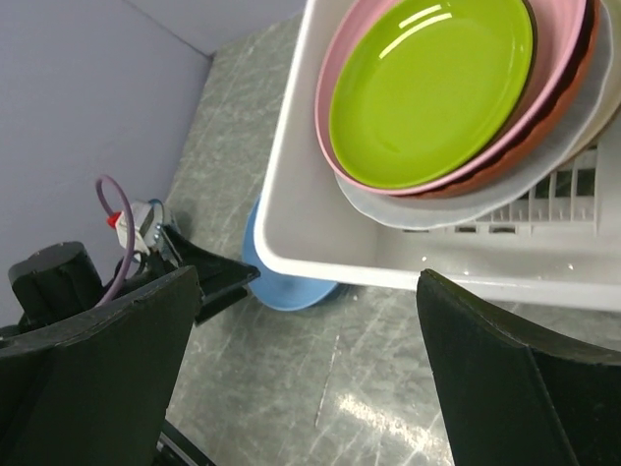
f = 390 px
[request] For the point at (299, 218) and the point at (509, 319), which is farther from the camera?
[reply] point at (299, 218)
[request] For the point at (585, 215) and the point at (294, 279), which is farther from the camera?
[reply] point at (294, 279)
[request] For the point at (526, 184) and the point at (328, 105), which is farther from the camera?
[reply] point at (328, 105)
[request] From the camera, how far is the point at (180, 336)? (in cm) Digits only.
[reply] 13.4
